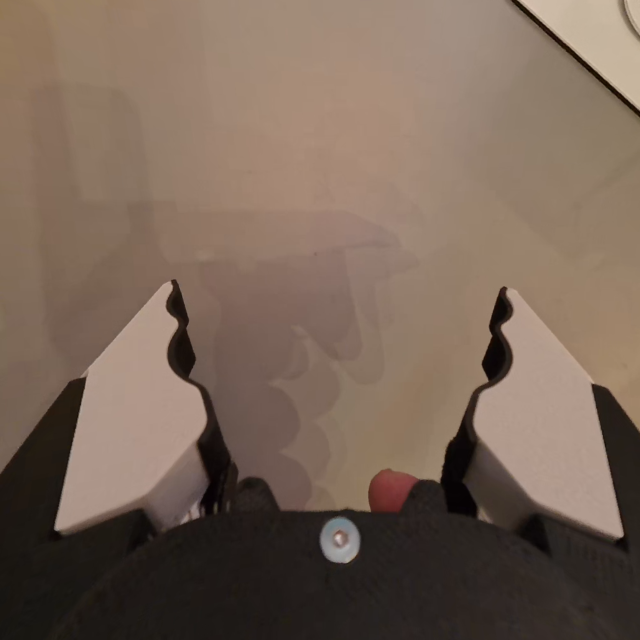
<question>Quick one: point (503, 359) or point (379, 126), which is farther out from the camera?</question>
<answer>point (379, 126)</answer>
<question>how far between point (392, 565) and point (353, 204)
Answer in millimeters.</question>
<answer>170 mm</answer>
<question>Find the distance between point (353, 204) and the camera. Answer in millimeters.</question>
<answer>185 mm</answer>
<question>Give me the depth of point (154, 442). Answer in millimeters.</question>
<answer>70 mm</answer>
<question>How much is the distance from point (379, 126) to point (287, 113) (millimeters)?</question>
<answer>53 mm</answer>
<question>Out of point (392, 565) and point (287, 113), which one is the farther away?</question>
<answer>point (287, 113)</answer>
